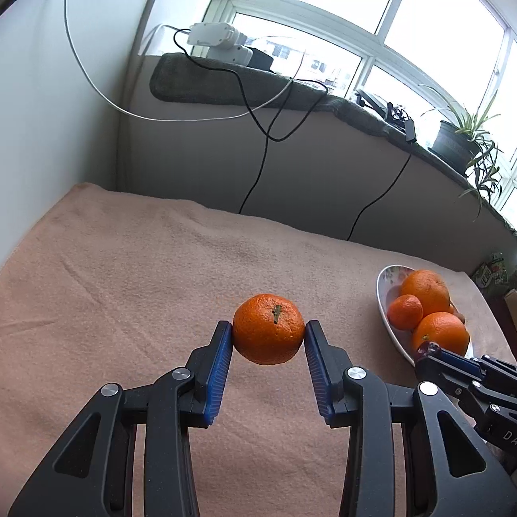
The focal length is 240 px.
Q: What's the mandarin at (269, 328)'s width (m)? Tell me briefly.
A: The width of the mandarin at (269, 328) is 0.034 meters.
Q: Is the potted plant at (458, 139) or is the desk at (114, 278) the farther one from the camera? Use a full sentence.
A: Ranking the potted plant at (458, 139) and the desk at (114, 278) by depth, the farther comes out as the potted plant.
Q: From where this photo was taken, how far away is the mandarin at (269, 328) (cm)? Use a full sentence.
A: The mandarin at (269, 328) appears at a camera distance of 10.5 centimeters.
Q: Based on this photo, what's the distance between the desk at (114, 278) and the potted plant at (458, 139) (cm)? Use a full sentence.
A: The distance separating the desk at (114, 278) and the potted plant at (458, 139) is roughly 74.7 centimeters.
